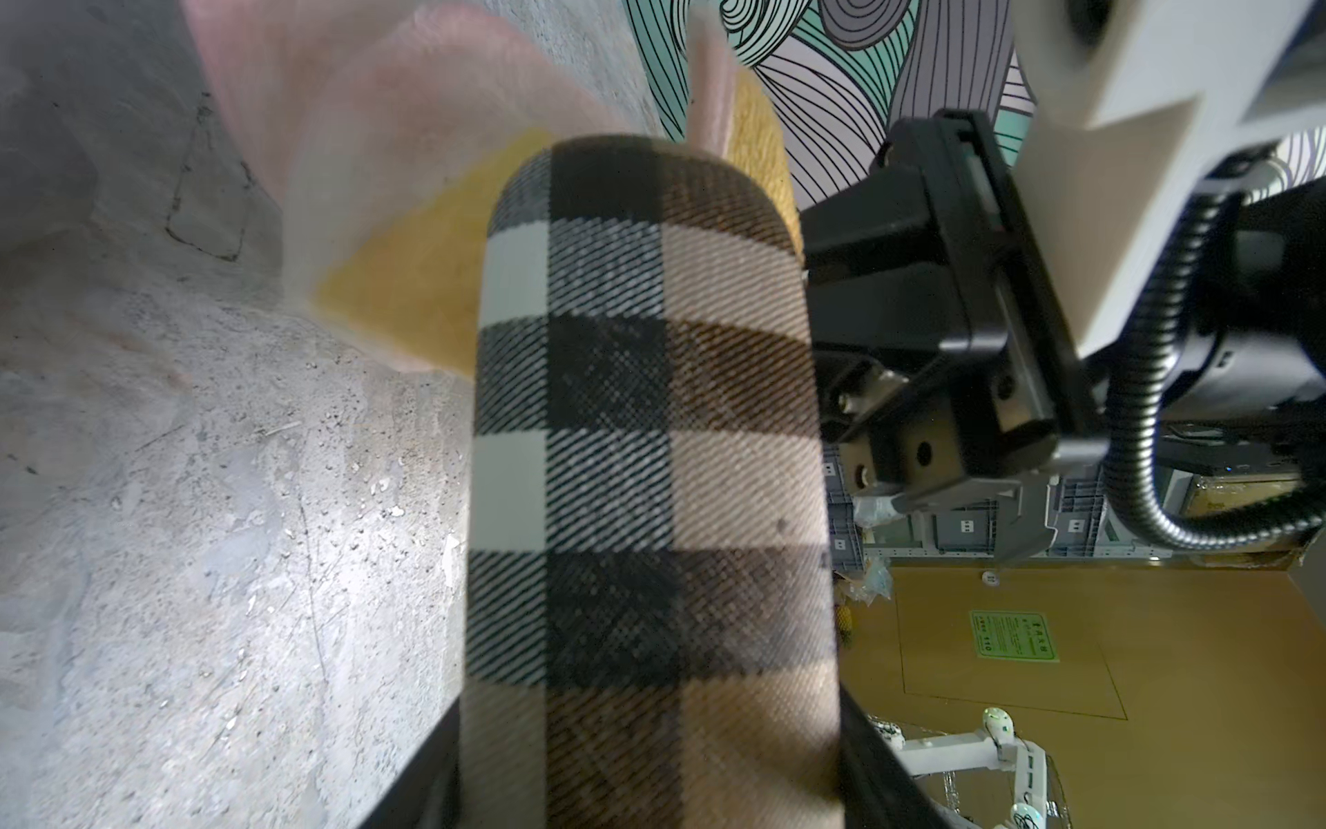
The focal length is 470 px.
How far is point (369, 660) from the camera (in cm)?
18.4
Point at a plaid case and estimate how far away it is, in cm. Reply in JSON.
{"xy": [651, 692], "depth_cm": 7.1}
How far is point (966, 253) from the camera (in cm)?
11.7
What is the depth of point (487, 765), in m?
0.071
